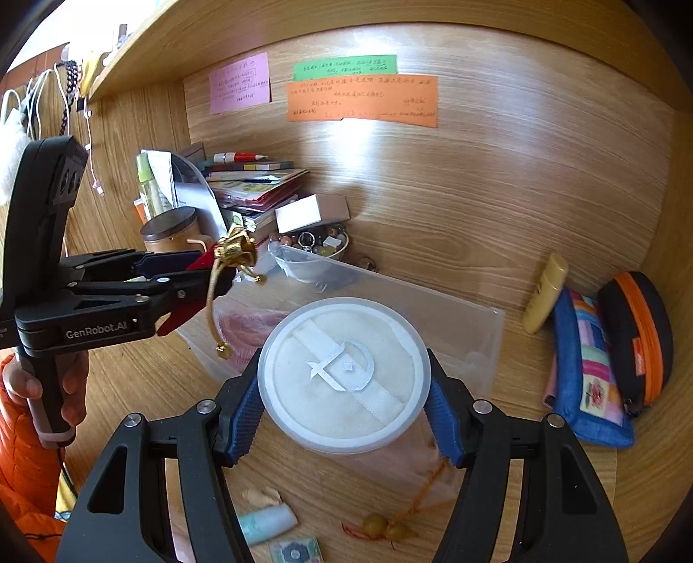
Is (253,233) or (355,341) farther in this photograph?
(253,233)

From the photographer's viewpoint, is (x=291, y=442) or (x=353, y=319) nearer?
(x=353, y=319)

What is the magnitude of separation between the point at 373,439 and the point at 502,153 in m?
0.300

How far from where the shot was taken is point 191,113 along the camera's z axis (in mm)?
382

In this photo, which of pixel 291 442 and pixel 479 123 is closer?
pixel 291 442

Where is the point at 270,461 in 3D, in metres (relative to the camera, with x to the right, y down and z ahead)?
(-0.060, 0.144, 0.183)

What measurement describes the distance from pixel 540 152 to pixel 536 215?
0.076 meters

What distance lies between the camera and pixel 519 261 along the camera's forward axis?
0.934 ft

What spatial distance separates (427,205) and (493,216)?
8.4 cm

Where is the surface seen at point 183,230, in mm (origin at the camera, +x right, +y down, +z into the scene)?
(-208, -75, 302)

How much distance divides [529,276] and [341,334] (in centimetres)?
30.8

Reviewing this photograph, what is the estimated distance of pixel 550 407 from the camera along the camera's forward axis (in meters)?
0.193

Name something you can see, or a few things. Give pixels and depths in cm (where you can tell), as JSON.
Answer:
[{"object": "round white lidded container", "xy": [344, 368], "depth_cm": 9.1}, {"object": "mint tube", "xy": [269, 520]}, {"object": "yellow tube", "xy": [544, 299], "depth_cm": 24.2}]

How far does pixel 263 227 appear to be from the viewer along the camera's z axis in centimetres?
34.2

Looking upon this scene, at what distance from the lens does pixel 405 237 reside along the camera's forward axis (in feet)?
1.145

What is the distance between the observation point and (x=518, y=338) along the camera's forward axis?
0.274 meters

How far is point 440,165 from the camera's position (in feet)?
0.901

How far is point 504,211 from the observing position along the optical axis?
264mm
